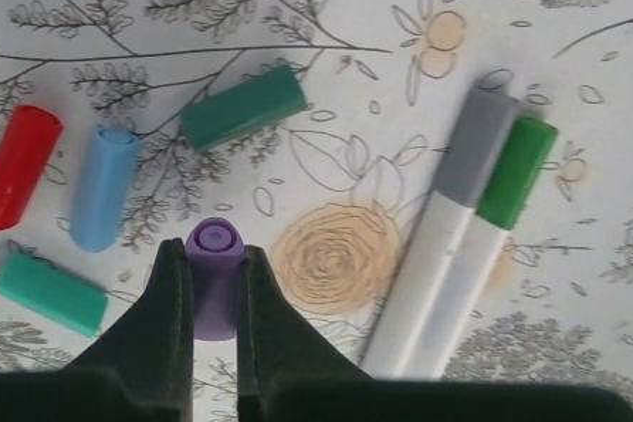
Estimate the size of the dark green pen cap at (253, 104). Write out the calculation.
Real size: about 3.0 cm
Endpoints: (185, 134), (298, 85)
Size in pixels = sqrt((298 - 185)^2 + (134 - 85)^2) = 123 px
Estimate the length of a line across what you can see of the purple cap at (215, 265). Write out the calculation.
Real size: about 2.7 cm
Endpoints: (215, 218), (215, 340)
Size in pixels = 340 - 218 = 122 px
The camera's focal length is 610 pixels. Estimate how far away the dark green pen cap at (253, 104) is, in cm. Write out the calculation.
Distance = focal length * real size / size in pixels = 610 * 3.0 / 123 = 14.9 cm
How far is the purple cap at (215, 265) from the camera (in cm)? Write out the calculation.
Distance = focal length * real size / size in pixels = 610 * 2.7 / 122 = 13.5 cm
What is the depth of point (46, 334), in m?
0.178
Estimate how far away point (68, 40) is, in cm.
14.4
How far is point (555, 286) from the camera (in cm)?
20.0
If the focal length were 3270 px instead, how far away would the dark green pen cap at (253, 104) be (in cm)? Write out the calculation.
Distance = focal length * real size / size in pixels = 3270 * 3.0 / 123 = 79.8 cm
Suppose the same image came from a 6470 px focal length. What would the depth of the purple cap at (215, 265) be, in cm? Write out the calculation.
Distance = focal length * real size / size in pixels = 6470 * 2.7 / 122 = 143.2 cm
